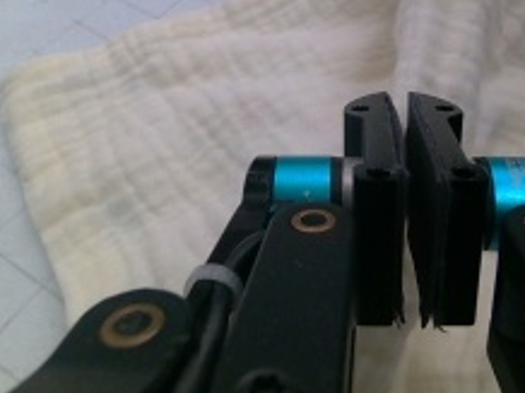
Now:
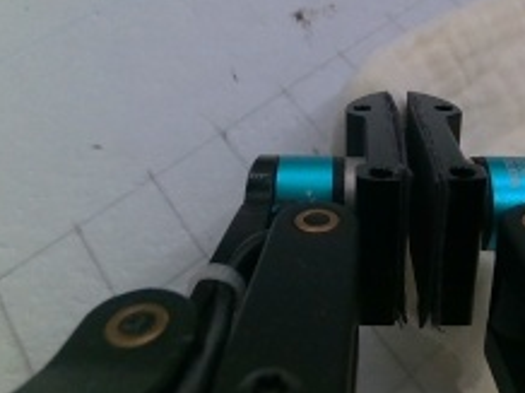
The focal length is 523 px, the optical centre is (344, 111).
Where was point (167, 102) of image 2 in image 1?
out of view
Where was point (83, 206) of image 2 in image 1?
out of view
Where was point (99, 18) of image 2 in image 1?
out of view
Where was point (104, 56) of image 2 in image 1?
out of view
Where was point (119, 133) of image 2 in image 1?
out of view
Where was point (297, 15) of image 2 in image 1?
out of view
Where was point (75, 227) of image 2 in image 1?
out of view
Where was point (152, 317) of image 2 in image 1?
on the gripper
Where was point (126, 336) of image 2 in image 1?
on the gripper
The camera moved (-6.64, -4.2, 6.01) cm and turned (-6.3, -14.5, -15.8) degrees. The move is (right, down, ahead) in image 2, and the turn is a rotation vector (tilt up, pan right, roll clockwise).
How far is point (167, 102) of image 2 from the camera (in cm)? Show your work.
Match in image 1: out of view, so can't triangulate
Depth ≈ 13.8 cm
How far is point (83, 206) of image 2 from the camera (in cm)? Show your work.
Match in image 1: out of view, so can't triangulate
Depth ≈ 12.2 cm
